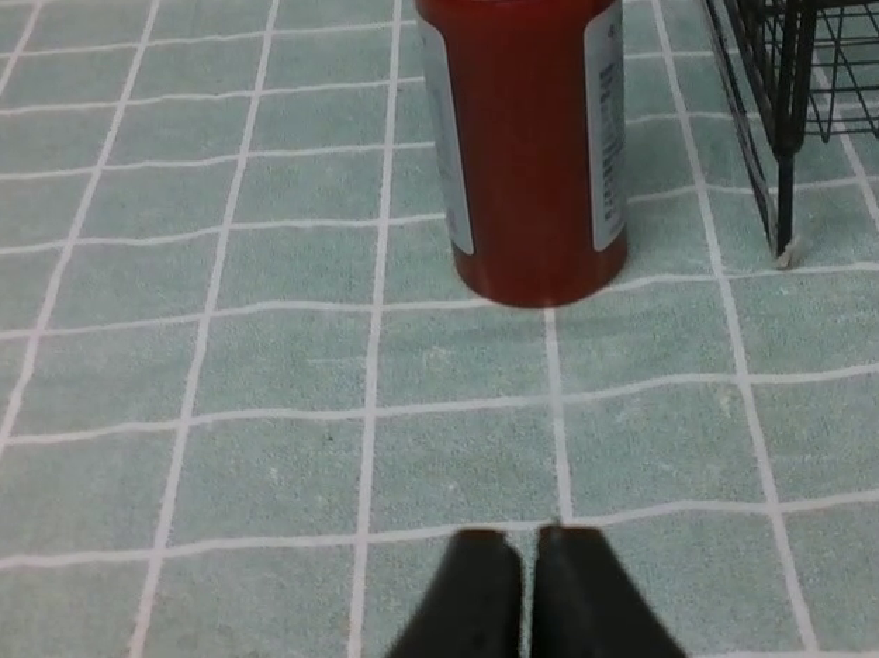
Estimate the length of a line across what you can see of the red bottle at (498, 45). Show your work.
True size ≈ 5.0 cm
Edges: (422, 47), (622, 42)
Size in the image = sqrt((622 - 422)^2 + (47 - 42)^2) = 200 px
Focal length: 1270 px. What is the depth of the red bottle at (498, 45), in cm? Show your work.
Distance from the camera = focal length * true size / size in the image = 1270 * 5.0 / 200 = 31.8 cm
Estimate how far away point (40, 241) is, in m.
0.402
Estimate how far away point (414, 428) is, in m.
0.333
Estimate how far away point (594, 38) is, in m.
0.309
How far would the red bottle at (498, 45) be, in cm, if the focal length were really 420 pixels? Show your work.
Distance from the camera = focal length * true size / size in the image = 420 * 5.0 / 200 = 10.5 cm
